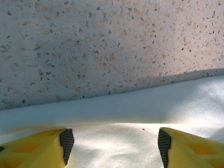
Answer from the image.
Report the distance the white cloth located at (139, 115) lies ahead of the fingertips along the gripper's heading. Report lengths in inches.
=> 0.4 inches along the approach axis.
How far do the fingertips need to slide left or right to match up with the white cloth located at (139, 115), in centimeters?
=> 1.9 centimeters to the right, roughly.
